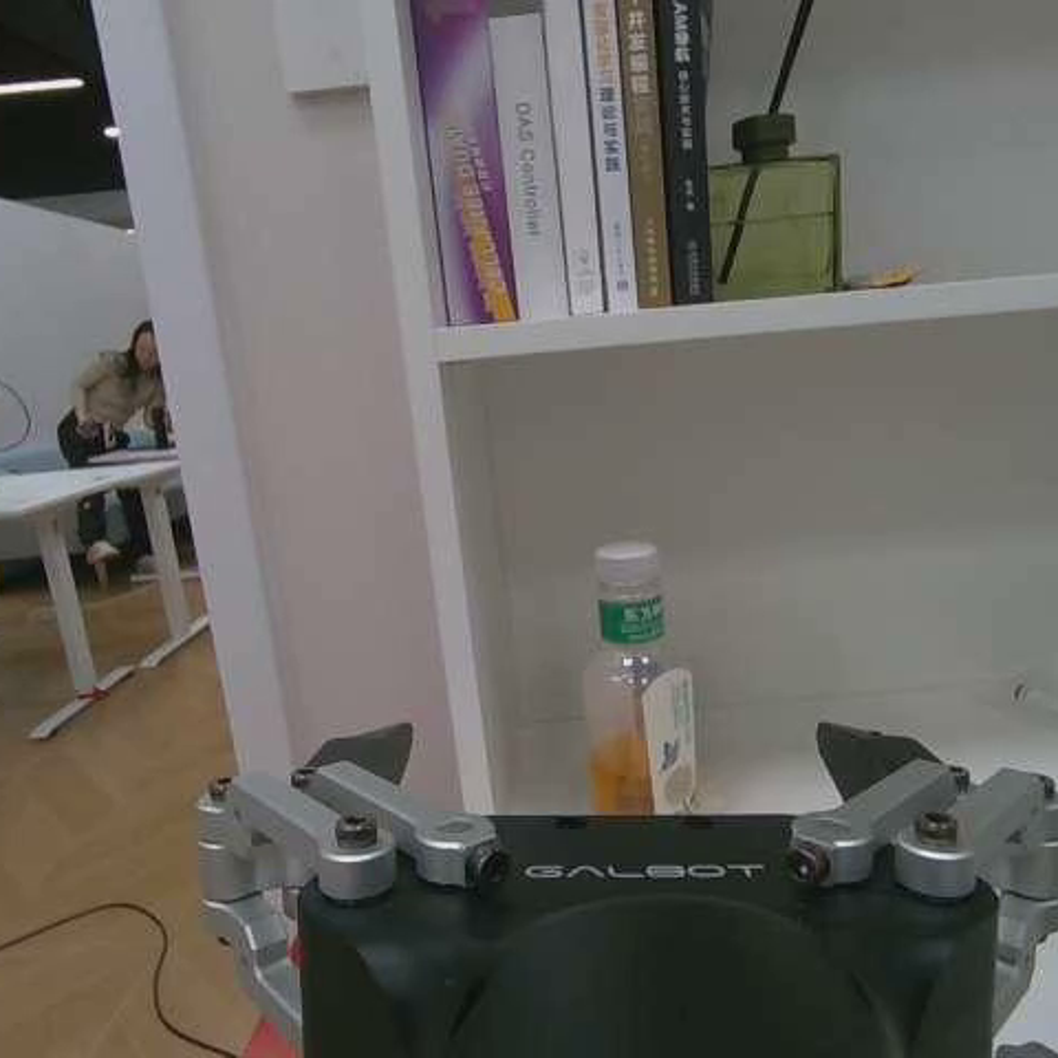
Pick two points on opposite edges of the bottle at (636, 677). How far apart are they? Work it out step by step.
True size ≈ 6.5 cm
Edge pixels: (582, 682), (685, 674)
Apparent size = √((685 - 582)² + (682 - 674)²) = 103 px
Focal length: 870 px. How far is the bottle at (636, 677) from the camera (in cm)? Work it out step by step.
Depth = focal length × true size / apparent size = 870 × 6.5 / 103 = 54.9 cm
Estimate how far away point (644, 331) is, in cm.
47.0
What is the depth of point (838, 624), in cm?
76.2
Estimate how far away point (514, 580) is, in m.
0.75
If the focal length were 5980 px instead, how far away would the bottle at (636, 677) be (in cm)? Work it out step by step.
Depth = focal length × true size / apparent size = 5980 × 6.5 / 103 = 377.4 cm
